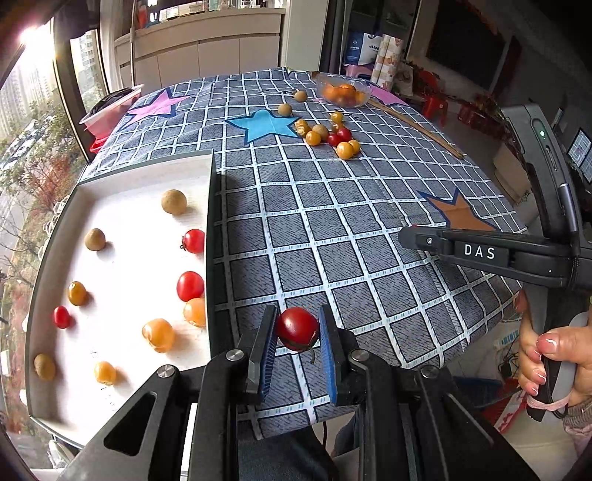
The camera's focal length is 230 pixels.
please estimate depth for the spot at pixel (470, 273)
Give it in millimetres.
205 mm
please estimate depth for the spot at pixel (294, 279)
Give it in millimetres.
188 mm
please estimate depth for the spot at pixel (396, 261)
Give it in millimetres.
206 mm
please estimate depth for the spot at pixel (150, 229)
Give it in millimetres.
196 mm
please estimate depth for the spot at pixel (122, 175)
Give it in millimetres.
207 mm
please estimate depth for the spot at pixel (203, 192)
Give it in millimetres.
231 mm
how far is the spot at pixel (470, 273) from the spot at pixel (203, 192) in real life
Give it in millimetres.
316 mm
